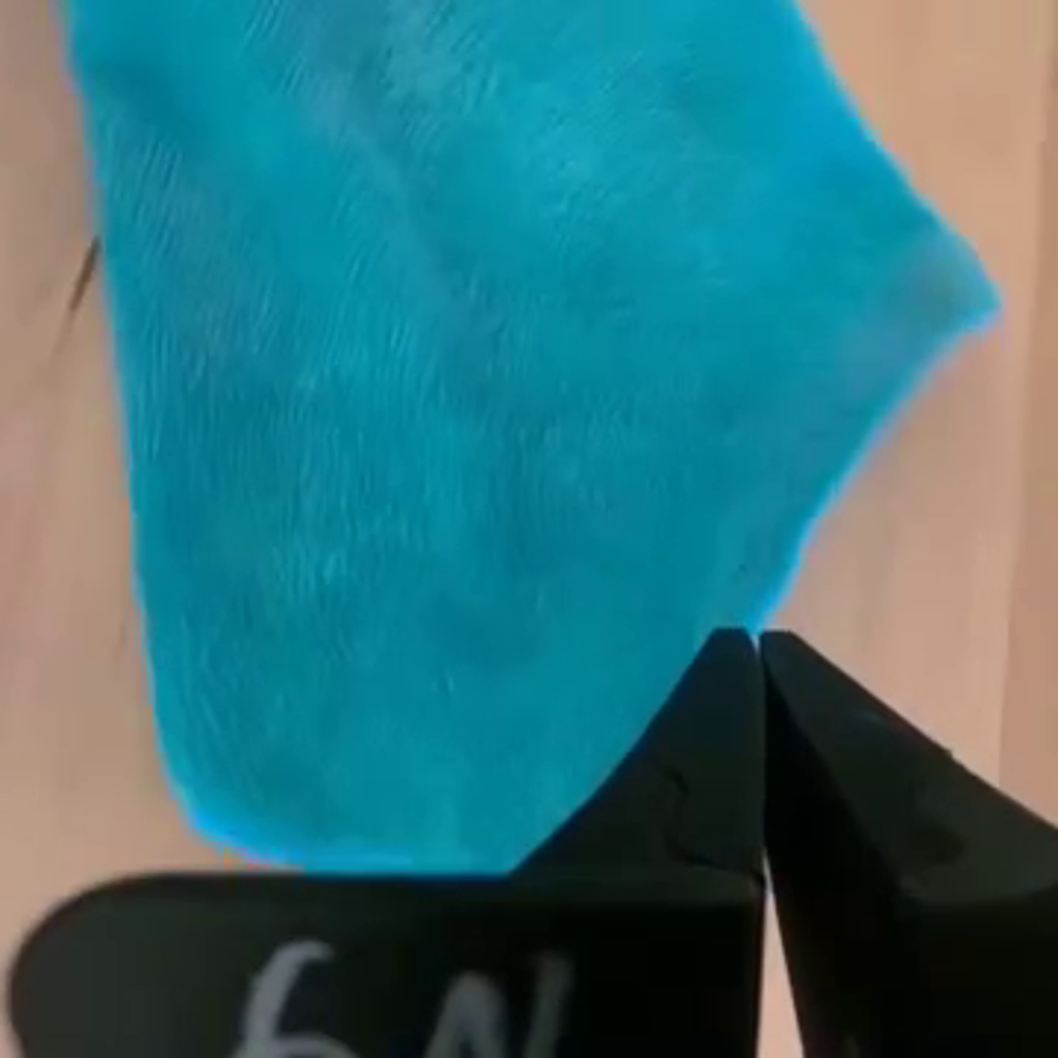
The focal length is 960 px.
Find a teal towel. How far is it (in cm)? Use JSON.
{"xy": [545, 289], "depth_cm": 22.7}
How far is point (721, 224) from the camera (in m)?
0.24
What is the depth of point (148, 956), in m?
0.04
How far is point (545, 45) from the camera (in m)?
0.24
